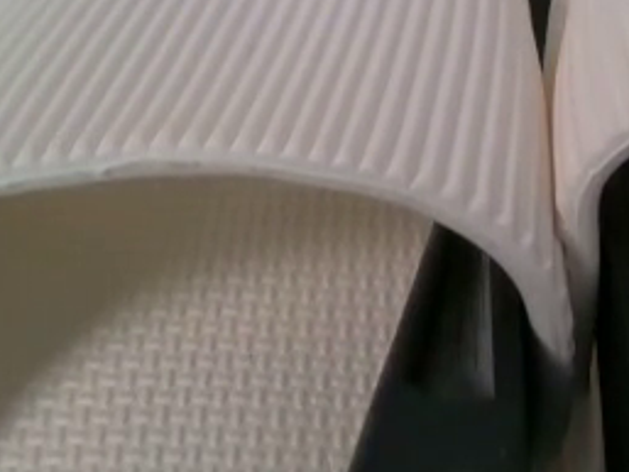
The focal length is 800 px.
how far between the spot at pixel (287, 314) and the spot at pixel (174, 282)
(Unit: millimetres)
20 millimetres
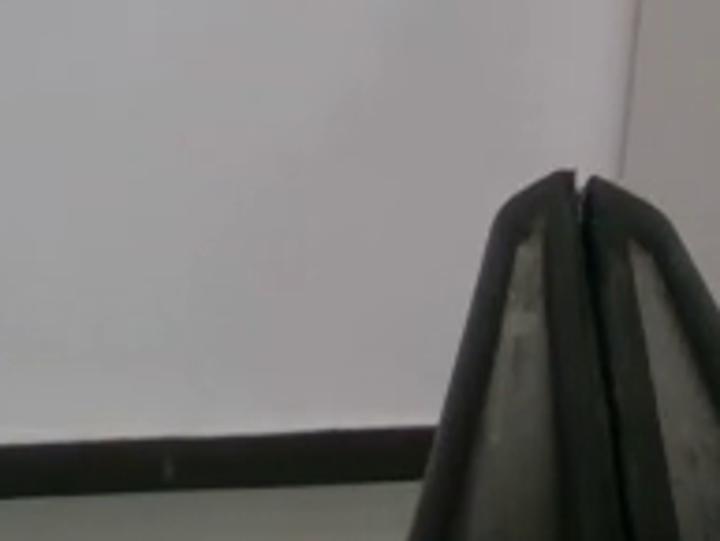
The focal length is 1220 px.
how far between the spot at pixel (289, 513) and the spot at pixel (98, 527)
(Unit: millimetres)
186 millimetres
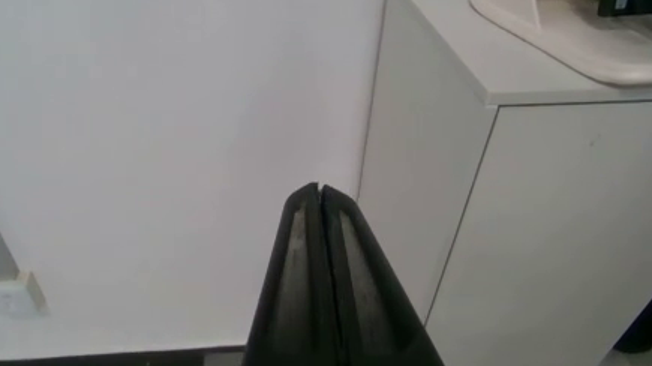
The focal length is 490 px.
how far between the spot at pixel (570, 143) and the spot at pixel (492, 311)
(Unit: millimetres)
219 millimetres
